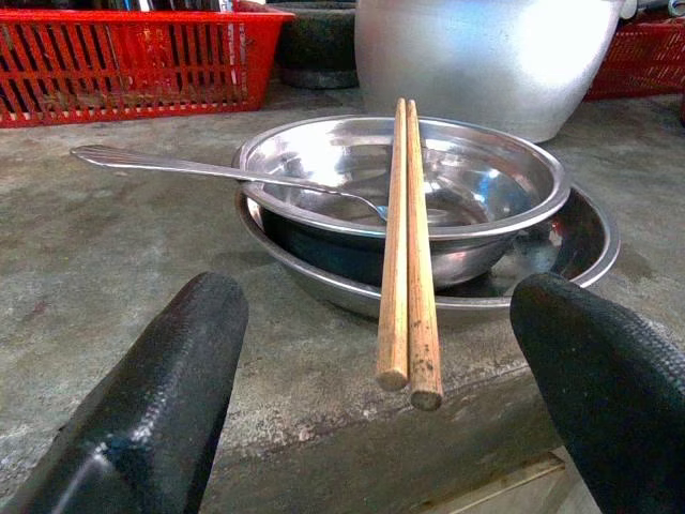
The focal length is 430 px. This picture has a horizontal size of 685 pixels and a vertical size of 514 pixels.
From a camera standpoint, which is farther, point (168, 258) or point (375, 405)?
point (168, 258)

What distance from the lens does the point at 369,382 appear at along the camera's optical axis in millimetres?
145

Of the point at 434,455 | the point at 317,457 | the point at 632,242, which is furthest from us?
the point at 632,242

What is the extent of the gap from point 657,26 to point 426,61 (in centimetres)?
34.6

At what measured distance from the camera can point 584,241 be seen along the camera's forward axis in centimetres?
17.9

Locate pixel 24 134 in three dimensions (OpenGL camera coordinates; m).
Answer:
(-0.255, 0.099, -0.344)

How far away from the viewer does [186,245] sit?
21.1cm

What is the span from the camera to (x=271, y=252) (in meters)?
0.152

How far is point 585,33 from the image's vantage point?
29.1 cm

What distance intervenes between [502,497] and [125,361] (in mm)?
210

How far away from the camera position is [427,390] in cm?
8.0

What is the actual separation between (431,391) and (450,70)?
28.7 cm

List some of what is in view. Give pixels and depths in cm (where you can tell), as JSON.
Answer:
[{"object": "steel plate", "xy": [578, 241], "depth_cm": 18.1}, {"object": "steel spoon", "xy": [183, 165]}, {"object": "steel bowl", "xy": [482, 182], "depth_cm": 22.5}]

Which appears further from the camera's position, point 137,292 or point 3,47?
point 3,47

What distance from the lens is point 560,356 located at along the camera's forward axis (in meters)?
0.081

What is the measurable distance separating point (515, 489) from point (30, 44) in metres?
0.438

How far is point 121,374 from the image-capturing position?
0.062m

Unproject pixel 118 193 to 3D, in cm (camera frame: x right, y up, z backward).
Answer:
(-13.4, 3.9, -25.9)
